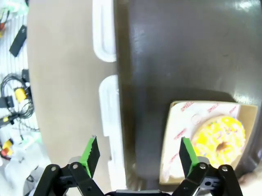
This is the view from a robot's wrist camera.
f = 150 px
The range from the camera to pixel <42, 154> is 65 cm.
The estimated depth of pixel <9, 49> from the camera is 49 cm.
Measured from the camera, pixel <25, 167> is 50 cm away.
